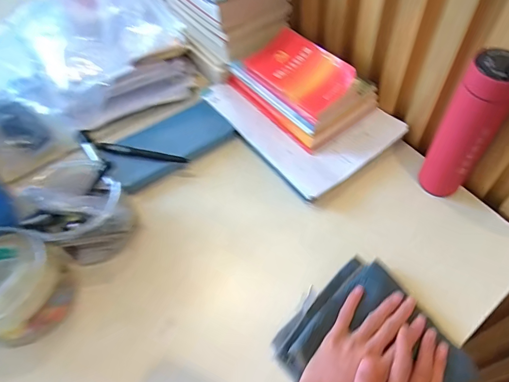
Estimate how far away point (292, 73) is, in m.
0.612
